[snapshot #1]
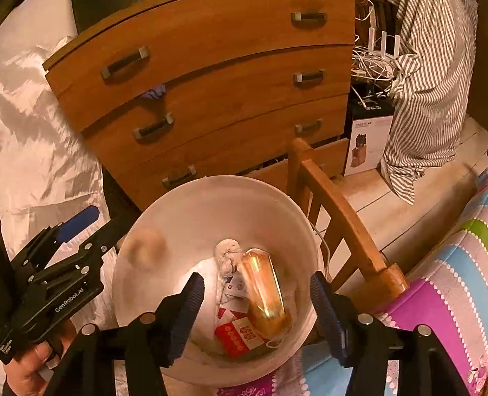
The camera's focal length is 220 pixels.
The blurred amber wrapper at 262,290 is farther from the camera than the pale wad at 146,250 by 2 in.
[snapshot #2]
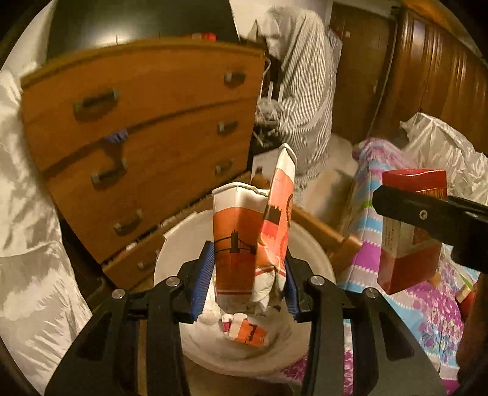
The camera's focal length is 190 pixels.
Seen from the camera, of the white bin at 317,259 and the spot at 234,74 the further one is the spot at 234,74.
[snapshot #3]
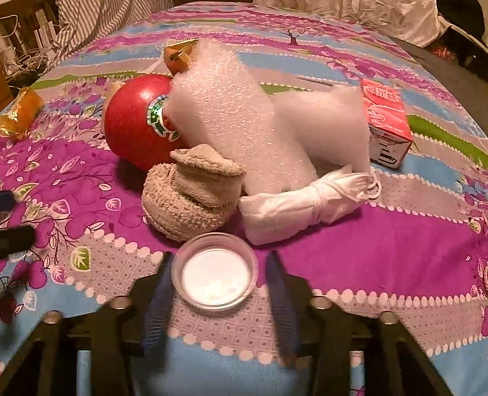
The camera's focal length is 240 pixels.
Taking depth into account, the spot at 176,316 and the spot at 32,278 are 4 in apart.
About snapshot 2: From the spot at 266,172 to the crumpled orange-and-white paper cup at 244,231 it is 38 in.
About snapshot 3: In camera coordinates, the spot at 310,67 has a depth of 13 in.
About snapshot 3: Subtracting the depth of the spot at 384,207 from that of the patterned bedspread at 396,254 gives -1 in.
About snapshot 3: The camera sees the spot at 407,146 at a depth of 7 in.
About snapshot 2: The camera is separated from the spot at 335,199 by 50 in.
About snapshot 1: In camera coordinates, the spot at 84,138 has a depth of 16 in.
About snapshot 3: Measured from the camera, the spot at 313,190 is 5 in away.
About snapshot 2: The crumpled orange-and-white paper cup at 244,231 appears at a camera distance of 4 in.
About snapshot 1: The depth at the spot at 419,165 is 33 in.
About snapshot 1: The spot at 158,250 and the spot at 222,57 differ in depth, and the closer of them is the spot at 158,250.
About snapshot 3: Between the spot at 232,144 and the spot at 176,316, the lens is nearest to the spot at 176,316.
